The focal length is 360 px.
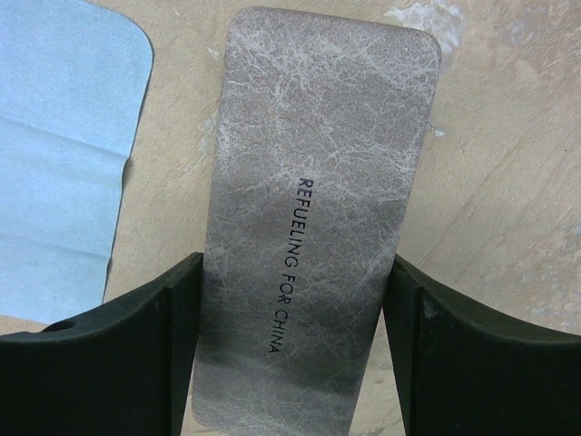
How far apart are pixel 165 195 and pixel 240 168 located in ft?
0.17

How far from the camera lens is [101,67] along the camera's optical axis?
134 millimetres

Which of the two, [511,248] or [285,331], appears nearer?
[285,331]

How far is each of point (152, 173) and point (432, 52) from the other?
0.11 meters

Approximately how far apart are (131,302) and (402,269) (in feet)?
0.28

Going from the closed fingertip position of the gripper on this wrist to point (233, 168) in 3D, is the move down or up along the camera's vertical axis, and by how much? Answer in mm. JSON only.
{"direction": "up", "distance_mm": 34}

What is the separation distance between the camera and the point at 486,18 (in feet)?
0.47

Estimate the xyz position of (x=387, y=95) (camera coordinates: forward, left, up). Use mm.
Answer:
(108, -28, 39)

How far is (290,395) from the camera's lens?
135 mm

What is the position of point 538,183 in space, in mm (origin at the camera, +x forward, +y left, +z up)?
(168, -116, 19)

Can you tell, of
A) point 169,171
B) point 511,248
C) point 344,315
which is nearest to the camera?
point 344,315

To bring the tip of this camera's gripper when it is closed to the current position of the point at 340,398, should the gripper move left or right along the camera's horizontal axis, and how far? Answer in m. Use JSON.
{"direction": "right", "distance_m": 0.018}

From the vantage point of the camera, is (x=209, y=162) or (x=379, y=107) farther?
(x=209, y=162)

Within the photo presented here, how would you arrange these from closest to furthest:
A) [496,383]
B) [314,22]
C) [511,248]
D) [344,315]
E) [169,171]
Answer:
[496,383] < [314,22] < [344,315] < [169,171] < [511,248]

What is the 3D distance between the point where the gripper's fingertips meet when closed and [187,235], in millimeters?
49

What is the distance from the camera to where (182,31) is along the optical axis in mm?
133

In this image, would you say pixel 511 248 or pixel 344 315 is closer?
pixel 344 315

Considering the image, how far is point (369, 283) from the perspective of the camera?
0.12 metres

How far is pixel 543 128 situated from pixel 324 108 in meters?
0.12

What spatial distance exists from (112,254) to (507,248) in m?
0.19

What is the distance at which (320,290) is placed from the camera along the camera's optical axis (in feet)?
0.41

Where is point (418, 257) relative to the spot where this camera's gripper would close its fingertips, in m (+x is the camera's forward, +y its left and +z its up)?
(0.024, -0.060, -0.001)

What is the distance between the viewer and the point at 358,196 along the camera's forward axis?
0.382ft

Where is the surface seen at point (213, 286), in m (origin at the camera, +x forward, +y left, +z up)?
(0.129, 0.030, -0.023)

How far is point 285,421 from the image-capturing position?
0.14m

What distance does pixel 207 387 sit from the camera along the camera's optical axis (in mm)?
138

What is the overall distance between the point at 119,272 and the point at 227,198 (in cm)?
7.6
